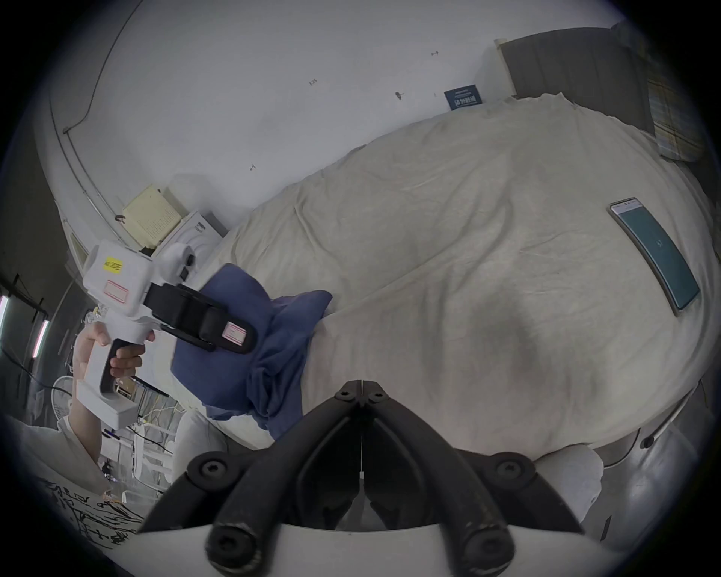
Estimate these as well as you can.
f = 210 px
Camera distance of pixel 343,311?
I'd say 10.2 inches.

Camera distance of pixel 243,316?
I'd say 8.1 inches.

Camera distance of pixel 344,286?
I'd say 11.5 inches.

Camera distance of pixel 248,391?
I'd say 7.8 inches.

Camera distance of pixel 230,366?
I'd say 7.5 inches.

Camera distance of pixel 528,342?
I'd say 5.2 inches.

